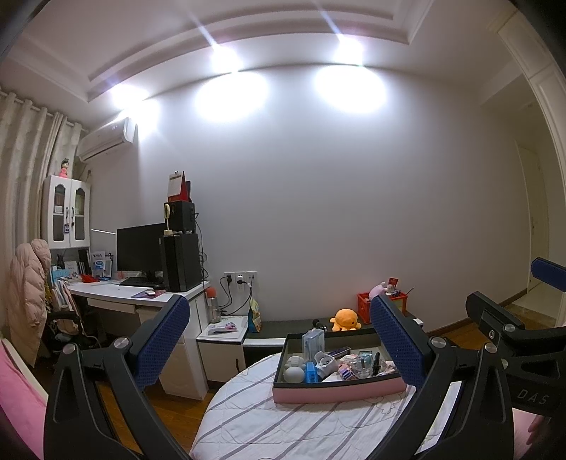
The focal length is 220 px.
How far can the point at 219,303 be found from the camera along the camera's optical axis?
156.4 cm

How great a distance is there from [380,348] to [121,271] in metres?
2.04

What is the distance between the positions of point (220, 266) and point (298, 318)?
0.71 meters

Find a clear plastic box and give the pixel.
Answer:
[313,342]

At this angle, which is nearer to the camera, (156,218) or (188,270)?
(188,270)

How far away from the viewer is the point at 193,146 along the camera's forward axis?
63.85 inches

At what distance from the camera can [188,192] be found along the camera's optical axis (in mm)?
1443

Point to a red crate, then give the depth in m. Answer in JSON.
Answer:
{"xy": [364, 309], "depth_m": 1.357}

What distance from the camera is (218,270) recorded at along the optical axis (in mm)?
1591

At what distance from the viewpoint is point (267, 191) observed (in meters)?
1.57

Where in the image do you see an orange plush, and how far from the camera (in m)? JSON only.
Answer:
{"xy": [345, 319], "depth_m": 1.235}

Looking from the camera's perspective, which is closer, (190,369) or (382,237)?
(190,369)

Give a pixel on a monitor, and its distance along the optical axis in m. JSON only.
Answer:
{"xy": [140, 249], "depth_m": 1.447}

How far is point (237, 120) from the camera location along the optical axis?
5.256 feet

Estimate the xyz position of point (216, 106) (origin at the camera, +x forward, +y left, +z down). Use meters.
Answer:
(1.618, 0.533, -1.099)

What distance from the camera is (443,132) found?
1478 mm

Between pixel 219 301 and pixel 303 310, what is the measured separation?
64.3 cm

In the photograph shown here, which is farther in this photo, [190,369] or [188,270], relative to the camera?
[188,270]

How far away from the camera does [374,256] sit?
1519 millimetres

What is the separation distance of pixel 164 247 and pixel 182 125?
1.12 metres

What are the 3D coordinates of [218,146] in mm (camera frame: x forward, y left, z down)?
(1606, 473, -687)
